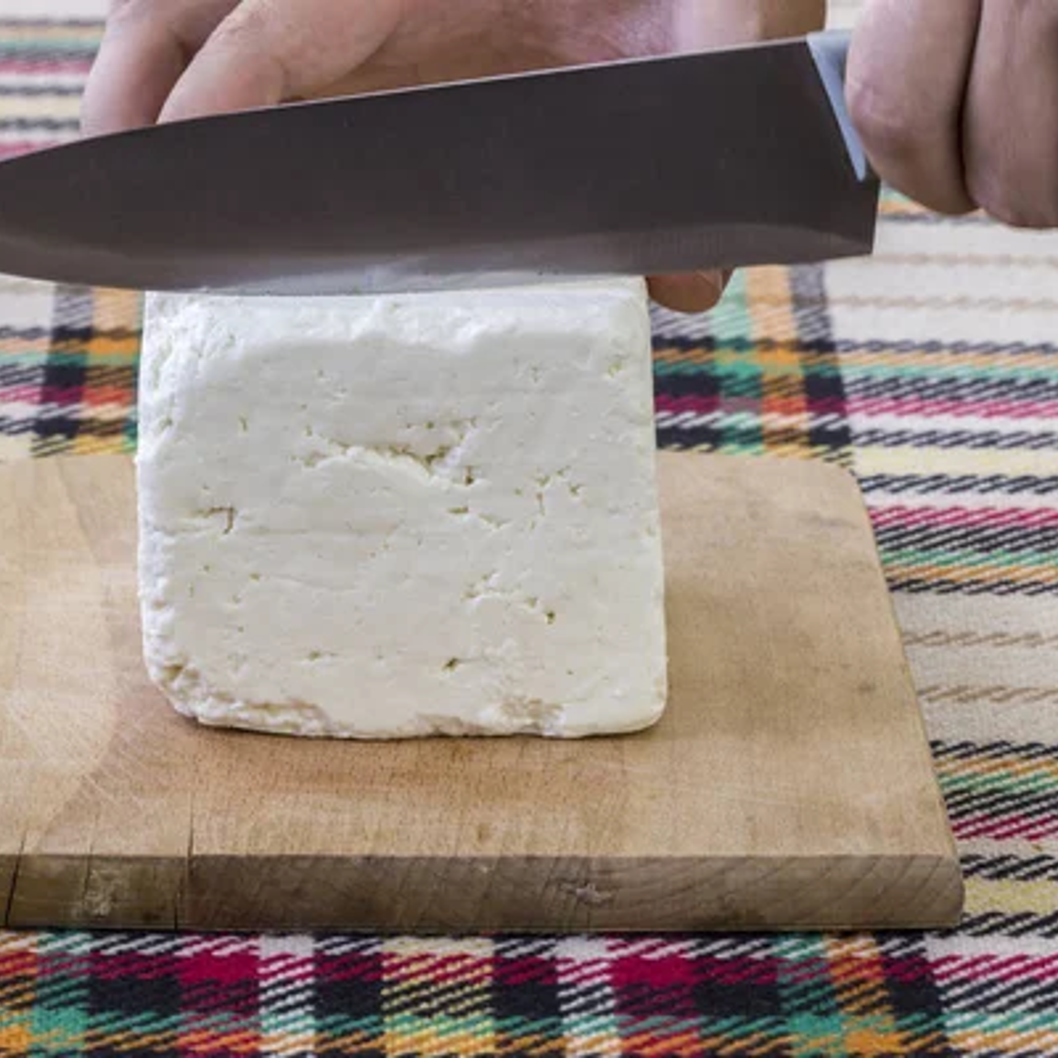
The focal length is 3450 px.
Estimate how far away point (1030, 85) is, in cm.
63.4
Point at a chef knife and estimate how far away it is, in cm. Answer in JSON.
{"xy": [435, 183], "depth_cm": 68.2}
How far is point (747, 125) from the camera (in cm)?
67.0
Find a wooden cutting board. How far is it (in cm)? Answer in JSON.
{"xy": [424, 813], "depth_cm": 69.8}
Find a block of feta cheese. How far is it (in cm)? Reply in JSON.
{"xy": [403, 514], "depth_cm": 70.0}
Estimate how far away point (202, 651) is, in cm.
71.2
